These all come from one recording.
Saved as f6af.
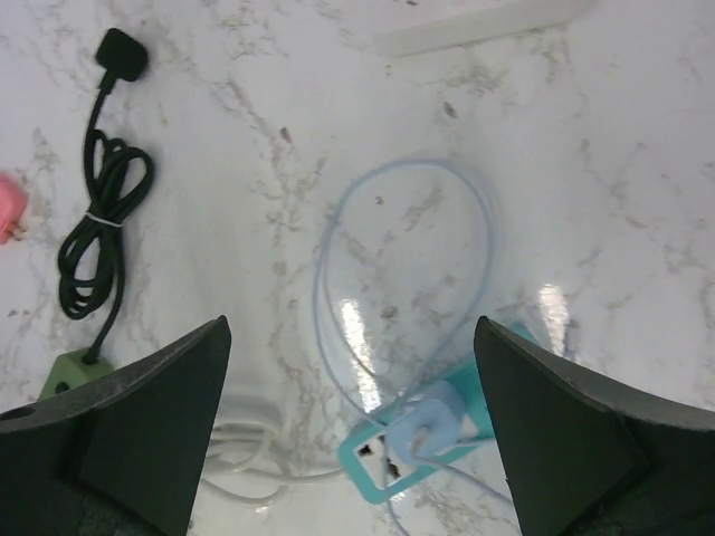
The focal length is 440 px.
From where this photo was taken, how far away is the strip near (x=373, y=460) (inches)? 11.9 inches
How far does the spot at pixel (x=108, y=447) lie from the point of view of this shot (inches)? 3.1 inches
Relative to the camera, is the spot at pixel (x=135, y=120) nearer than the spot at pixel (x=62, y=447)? No
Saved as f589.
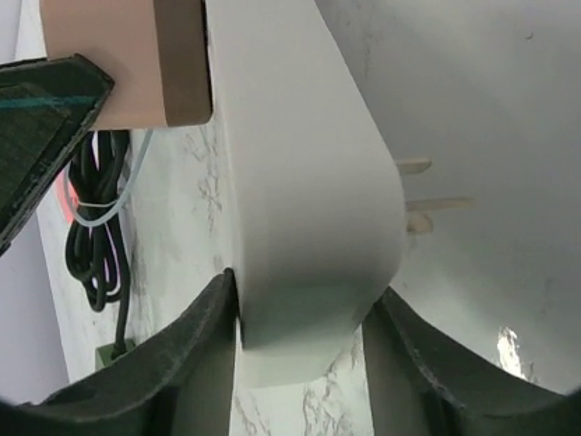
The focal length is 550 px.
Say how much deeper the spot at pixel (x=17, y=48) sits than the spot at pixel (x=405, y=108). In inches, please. 25.4 inches
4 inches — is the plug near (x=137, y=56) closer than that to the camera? No
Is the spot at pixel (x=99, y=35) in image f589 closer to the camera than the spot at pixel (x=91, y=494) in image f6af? No
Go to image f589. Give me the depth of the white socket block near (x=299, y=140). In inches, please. 3.8 inches
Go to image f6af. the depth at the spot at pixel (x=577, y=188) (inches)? 11.1 inches
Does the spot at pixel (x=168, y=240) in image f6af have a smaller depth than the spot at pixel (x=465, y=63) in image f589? No
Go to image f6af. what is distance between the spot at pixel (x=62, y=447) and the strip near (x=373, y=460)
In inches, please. 10.4 inches
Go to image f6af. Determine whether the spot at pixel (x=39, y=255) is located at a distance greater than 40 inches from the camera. No
